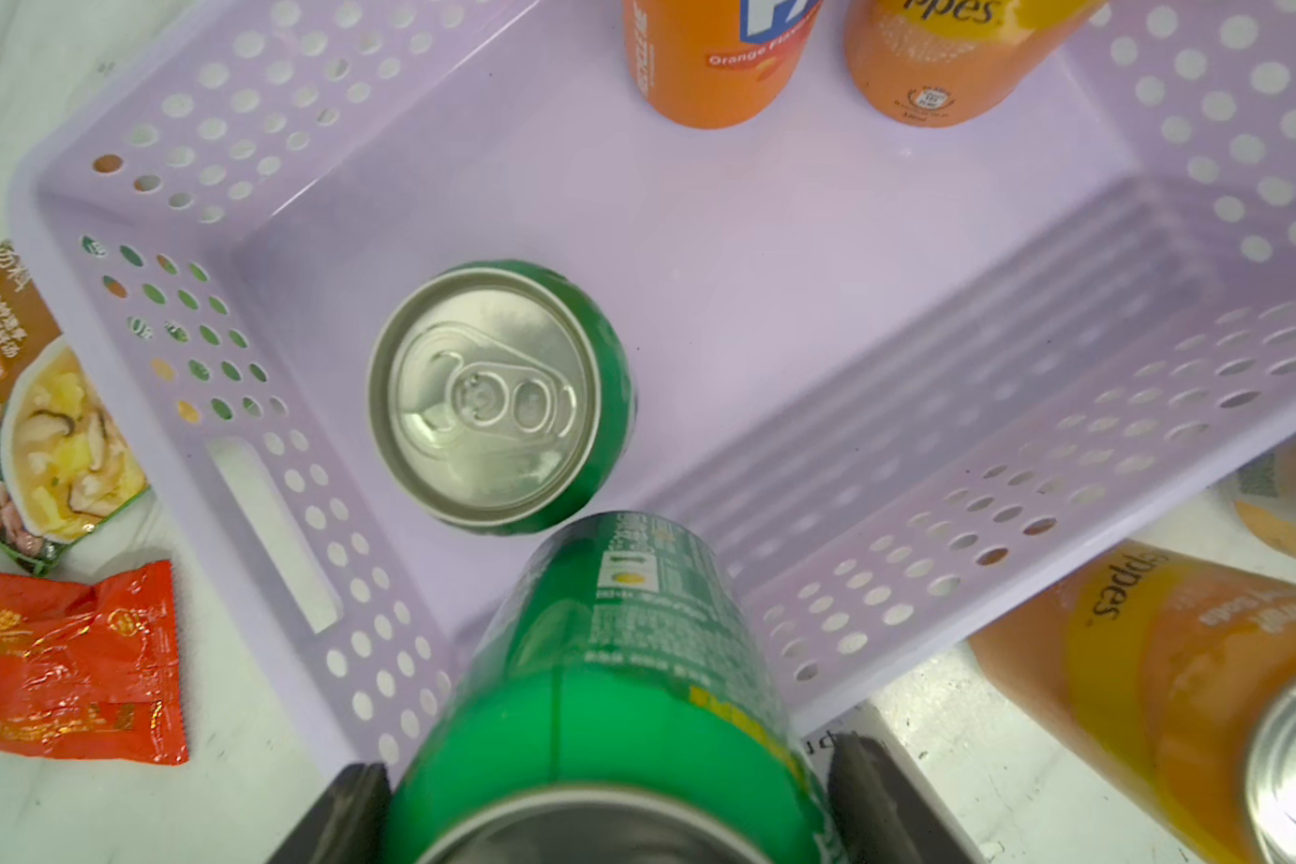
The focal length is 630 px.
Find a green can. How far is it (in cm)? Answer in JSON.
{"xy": [498, 399], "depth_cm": 13.9}
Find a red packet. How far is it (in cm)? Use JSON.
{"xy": [73, 692], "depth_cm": 26.6}
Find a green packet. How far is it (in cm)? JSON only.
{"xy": [5, 399], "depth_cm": 26.2}
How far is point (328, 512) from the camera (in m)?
0.234
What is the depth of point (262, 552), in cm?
19.1
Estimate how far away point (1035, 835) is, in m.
0.238
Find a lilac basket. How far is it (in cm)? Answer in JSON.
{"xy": [966, 337], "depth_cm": 22.8}
